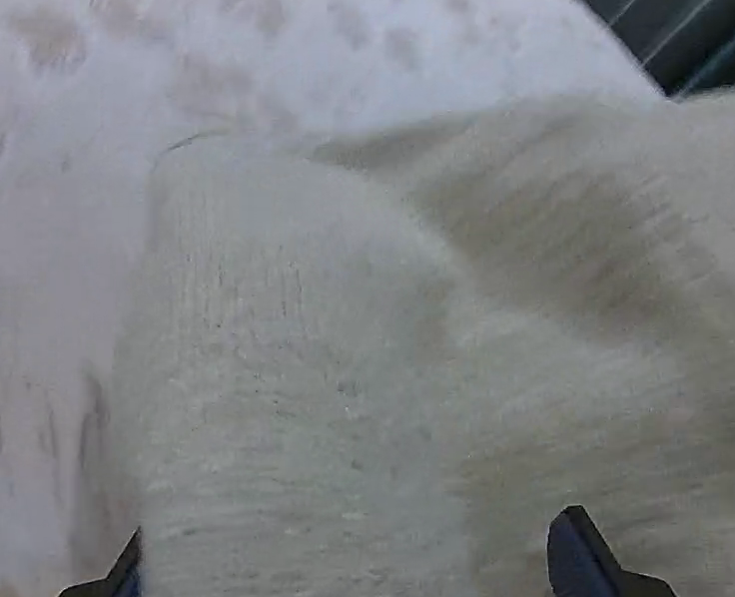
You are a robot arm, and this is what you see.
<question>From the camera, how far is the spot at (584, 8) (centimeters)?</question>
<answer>108.7cm</answer>
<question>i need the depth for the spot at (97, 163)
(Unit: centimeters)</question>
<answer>32.3cm</answer>
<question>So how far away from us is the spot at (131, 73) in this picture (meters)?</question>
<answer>0.379m</answer>
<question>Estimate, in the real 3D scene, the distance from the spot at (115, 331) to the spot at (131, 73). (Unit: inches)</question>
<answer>8.1in</answer>
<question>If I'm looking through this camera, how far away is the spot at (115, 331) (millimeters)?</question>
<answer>272mm</answer>
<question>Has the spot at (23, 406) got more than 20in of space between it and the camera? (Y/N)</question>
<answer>N</answer>
